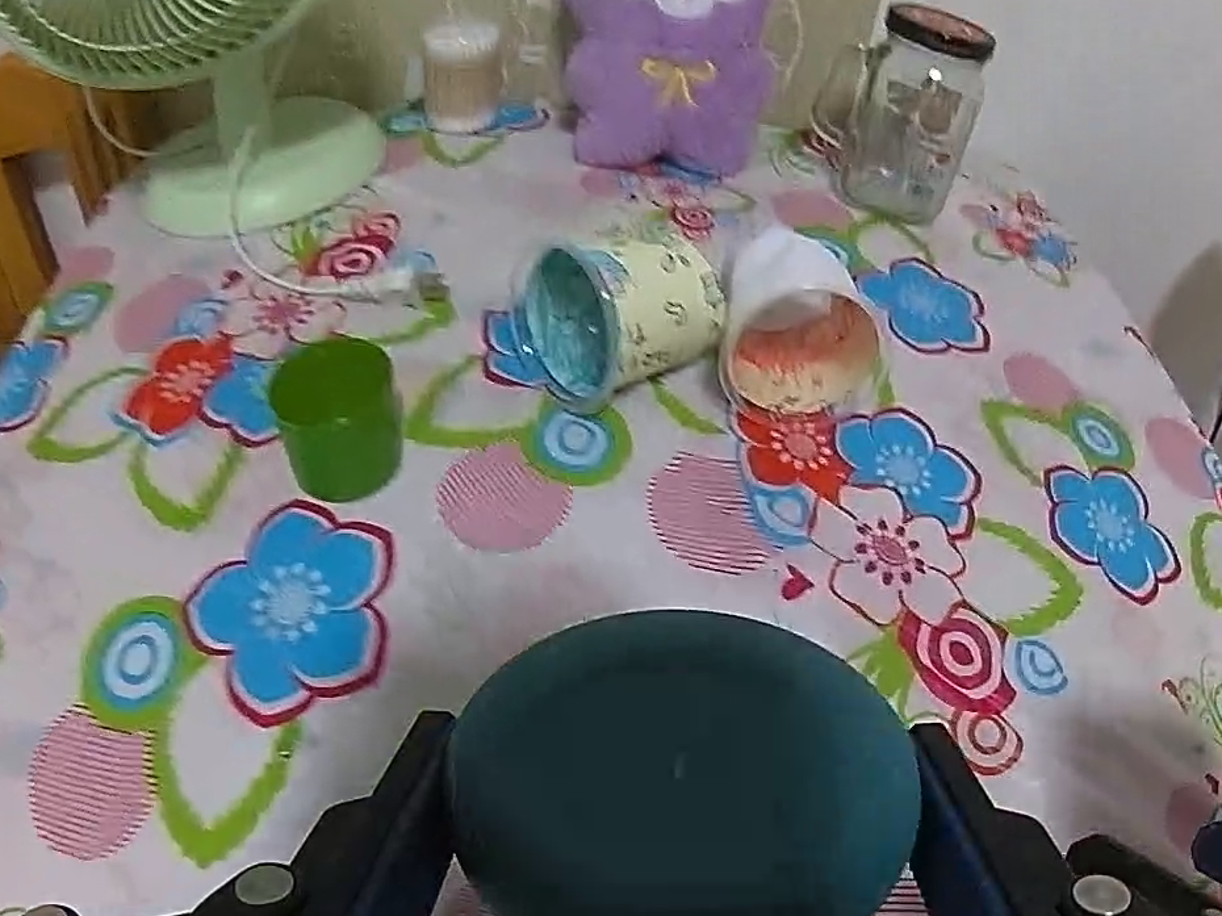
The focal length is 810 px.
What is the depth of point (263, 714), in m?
0.250
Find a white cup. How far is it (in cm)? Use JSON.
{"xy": [800, 331], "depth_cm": 40.7}
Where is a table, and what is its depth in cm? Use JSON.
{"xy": [538, 522], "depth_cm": 31.7}
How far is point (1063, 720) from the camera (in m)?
0.290
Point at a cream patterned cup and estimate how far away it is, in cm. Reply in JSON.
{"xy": [616, 318], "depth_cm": 31.4}
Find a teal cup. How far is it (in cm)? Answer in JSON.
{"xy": [682, 804], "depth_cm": 9.3}
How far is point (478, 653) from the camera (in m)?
0.278
